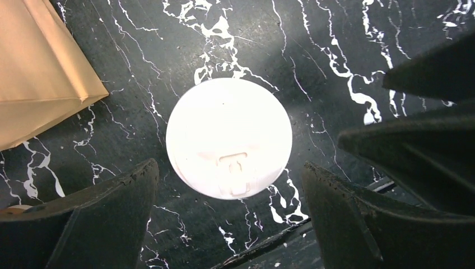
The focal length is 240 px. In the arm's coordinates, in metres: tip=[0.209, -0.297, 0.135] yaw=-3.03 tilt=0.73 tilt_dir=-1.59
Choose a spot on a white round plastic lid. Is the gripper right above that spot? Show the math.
White round plastic lid: pixel (229, 129)
Where the gripper would land: (226, 158)
Error right in the image ≈ 0.003 m
Error up in the image ≈ 0.020 m
Image right, in the arm's axes = (cos(yaw), sin(yaw)) = (cos(-3.03), sin(-3.03)) = (-0.994, -0.111)
Image up, in the arm's axes = (-sin(yaw), cos(yaw)) = (0.111, -0.994)
Move = error right × image right + error up × image up = 0.003 × (-0.994, -0.111) + 0.020 × (0.111, -0.994) = (-0.001, -0.020) m
Goal = tip + move = (0.209, -0.297) + (-0.001, -0.020) = (0.208, -0.317) m
Distance to move = √((-0.001)² + (-0.020)²) = 0.02002 m
Lined up (within 0.02 m)? 0.02002 ≥ 0.02, so no
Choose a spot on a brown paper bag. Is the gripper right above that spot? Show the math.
Brown paper bag: pixel (51, 85)
Where the gripper would land: (226, 158)
Error right in the image ≈ -0.115 m
Error up in the image ≈ 0.049 m
Image right, in the arm's axes = (cos(yaw), sin(yaw)) = (cos(-3.03), sin(-3.03)) = (-0.994, -0.111)
Image up, in the arm's axes = (-sin(yaw), cos(yaw)) = (0.111, -0.994)
Move = error right × image right + error up × image up = -0.115 × (-0.994, -0.111) + 0.049 × (0.111, -0.994) = (0.120, -0.036) m
Goal = tip + move = (0.209, -0.297) + (0.120, -0.036) = (0.329, -0.333) m
Distance to move = √(0.120² + (-0.036)²) = 0.125 m
Lined up (within 0.02 m)? 0.125 ≥ 0.02, so no
